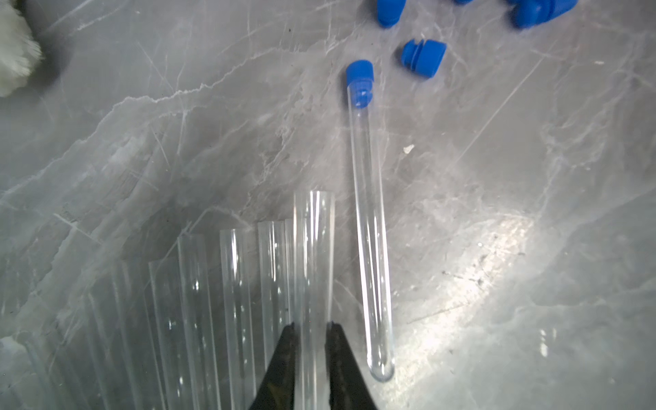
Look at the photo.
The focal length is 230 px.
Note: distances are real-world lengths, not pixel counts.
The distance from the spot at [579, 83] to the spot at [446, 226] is 95 mm.
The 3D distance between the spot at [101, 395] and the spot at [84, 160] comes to 157 mm.
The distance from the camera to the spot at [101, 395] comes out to 156 mm.
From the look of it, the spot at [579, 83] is 117 mm from the camera.
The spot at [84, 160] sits 172 mm from the camera.
